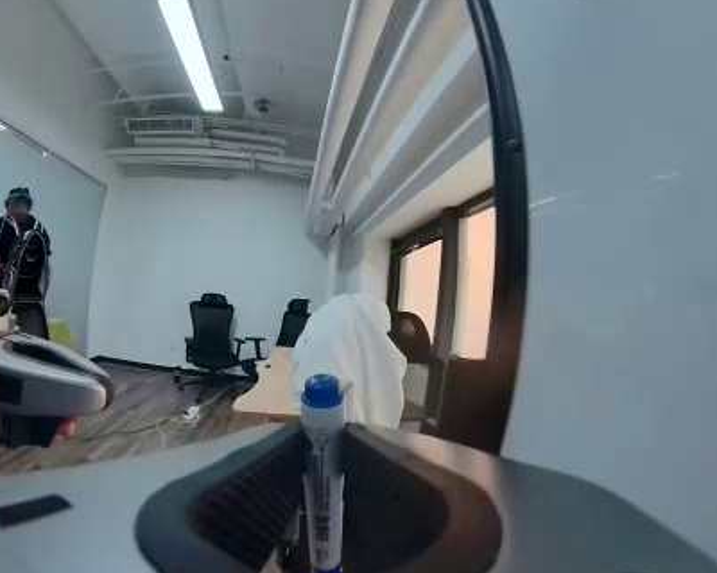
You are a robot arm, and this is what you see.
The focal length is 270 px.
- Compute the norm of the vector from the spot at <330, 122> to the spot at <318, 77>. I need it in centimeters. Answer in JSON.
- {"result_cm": 164.2}
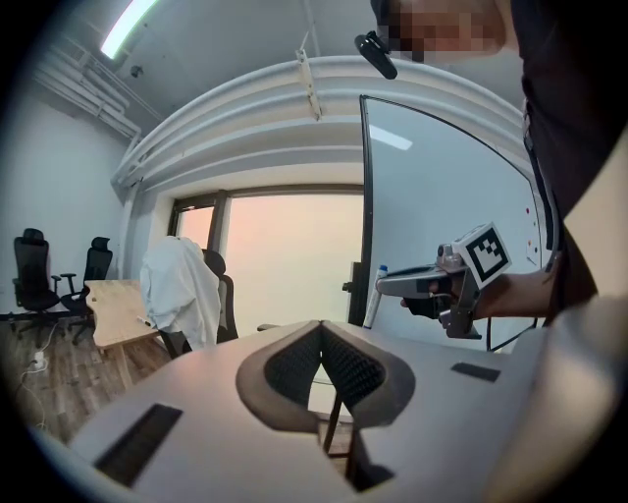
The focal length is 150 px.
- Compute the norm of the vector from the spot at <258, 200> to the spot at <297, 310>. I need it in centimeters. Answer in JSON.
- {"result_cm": 104.5}
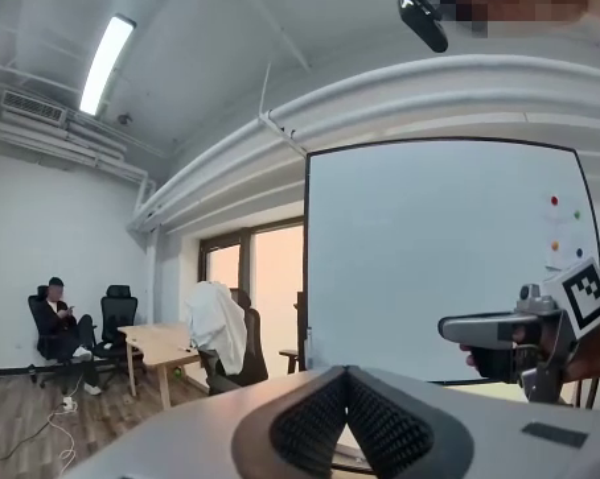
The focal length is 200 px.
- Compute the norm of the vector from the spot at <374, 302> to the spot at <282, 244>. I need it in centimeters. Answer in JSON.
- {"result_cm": 138.0}
